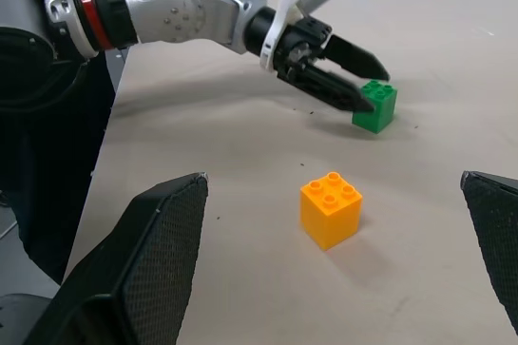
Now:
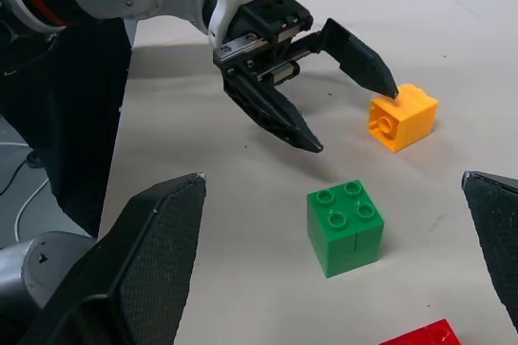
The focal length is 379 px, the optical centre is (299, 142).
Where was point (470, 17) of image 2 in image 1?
[443, 87]
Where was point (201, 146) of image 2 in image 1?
hidden
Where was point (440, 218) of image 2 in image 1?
[412, 290]
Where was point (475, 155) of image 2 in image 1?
[447, 226]
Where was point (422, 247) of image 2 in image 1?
[395, 321]
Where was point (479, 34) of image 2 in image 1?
[452, 104]
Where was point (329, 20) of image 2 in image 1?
moved
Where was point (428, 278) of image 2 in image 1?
out of view
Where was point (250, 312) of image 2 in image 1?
out of view
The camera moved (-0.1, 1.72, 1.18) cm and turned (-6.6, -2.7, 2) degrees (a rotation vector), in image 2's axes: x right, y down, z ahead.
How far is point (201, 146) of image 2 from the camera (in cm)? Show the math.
Match in image 1: hidden, so can't triangulate
Estimated depth ≈ 28.3 cm
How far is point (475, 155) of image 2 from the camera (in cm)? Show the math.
Match in image 1: (447, 226)
Lens distortion: small
With the camera's turn undone = (447, 226) rotated by (6.6, 2.7, -2) degrees = (467, 177)
Parallax in y = 177 − 155 = 22 px
Pixels from centre = 177 − 142 = 35 px
Depth = (focal length × move down − pixels from centre × move ahead) ÷ parallax = (379 × 1.72 − 35 × 1.18) ÷ 22 = (651.88 − 41.3) ÷ 22 = 610.58 ÷ 22 = 27.8 cm
